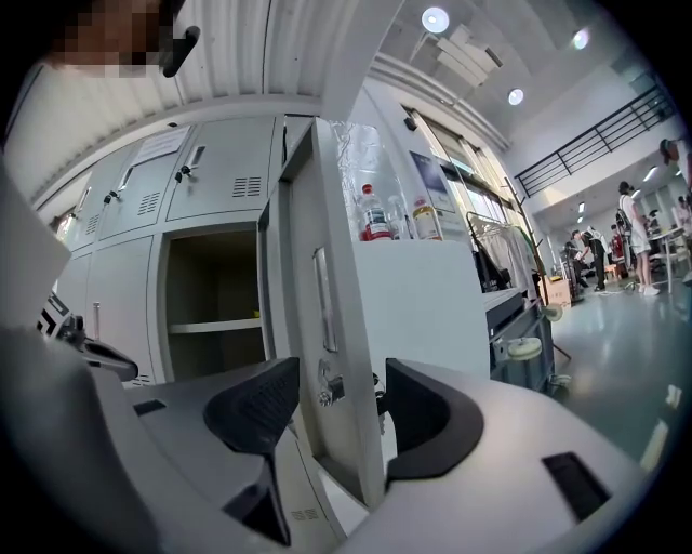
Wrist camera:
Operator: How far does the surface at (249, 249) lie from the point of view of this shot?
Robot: 468 mm
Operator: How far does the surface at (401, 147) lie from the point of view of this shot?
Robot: 1286 mm
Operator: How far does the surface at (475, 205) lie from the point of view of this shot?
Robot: 2015 mm
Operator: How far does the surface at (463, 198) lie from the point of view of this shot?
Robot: 1920 mm
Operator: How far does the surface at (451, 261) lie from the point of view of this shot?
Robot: 360 mm
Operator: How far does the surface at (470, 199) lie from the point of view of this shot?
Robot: 2001 mm
